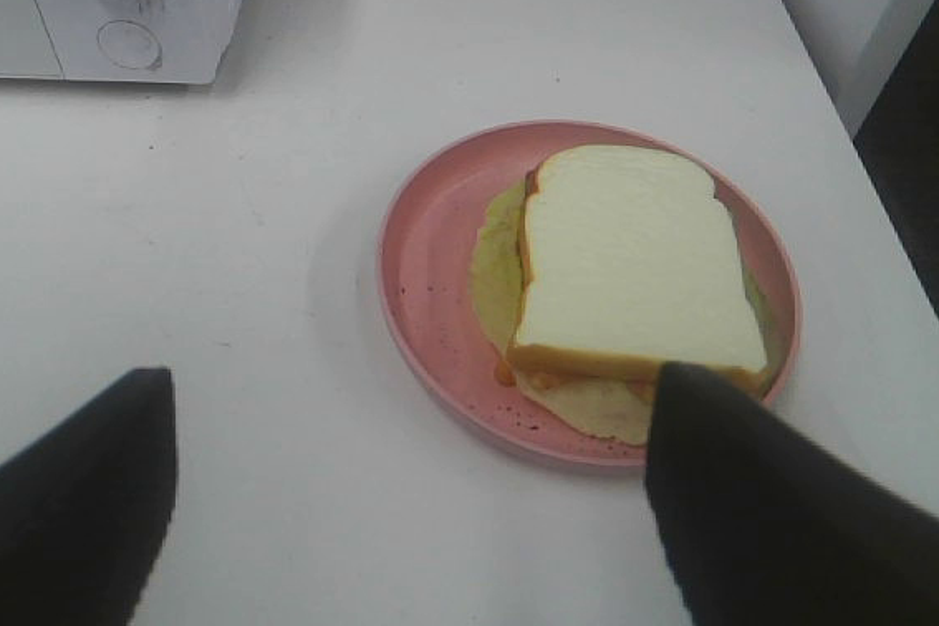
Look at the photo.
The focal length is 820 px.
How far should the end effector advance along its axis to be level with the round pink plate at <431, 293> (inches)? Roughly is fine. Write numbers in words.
eleven inches
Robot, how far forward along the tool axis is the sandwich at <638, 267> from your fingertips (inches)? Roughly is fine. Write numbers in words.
ten inches
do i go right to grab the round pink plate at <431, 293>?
yep
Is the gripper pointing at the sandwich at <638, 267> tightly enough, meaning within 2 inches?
nope
